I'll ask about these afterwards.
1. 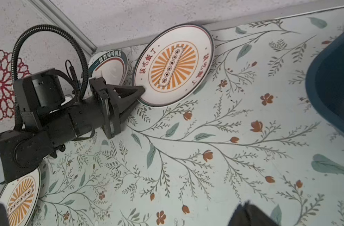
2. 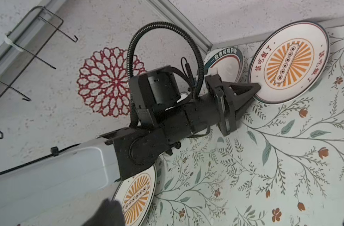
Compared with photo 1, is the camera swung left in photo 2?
yes
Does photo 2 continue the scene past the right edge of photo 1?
no
